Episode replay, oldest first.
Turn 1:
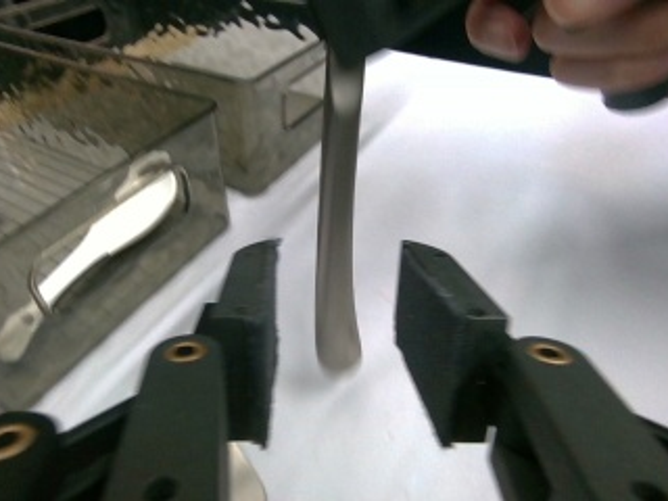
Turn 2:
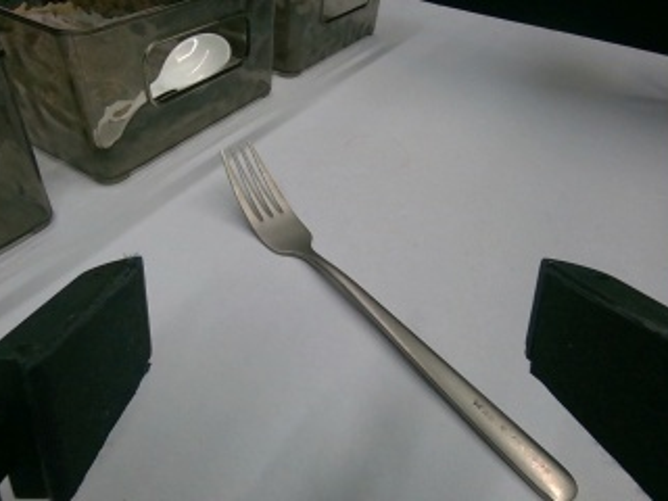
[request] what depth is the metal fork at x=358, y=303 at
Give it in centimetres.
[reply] 18.8
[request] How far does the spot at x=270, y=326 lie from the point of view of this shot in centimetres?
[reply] 17.7
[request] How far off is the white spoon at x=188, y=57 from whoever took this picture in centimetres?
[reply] 25.9
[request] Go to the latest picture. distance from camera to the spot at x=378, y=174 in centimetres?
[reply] 26.4
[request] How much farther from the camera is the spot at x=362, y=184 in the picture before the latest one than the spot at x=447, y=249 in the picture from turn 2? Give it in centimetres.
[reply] 8.0
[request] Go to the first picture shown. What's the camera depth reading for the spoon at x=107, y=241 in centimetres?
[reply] 18.5
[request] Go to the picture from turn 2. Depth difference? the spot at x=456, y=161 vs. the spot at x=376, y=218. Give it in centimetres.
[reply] 5.0
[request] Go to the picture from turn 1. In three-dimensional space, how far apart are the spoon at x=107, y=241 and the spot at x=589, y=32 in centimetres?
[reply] 19.7
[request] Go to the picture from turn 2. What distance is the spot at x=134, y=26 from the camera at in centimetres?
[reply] 19.5
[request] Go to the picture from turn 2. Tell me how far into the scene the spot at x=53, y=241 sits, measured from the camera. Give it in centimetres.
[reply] 19.3
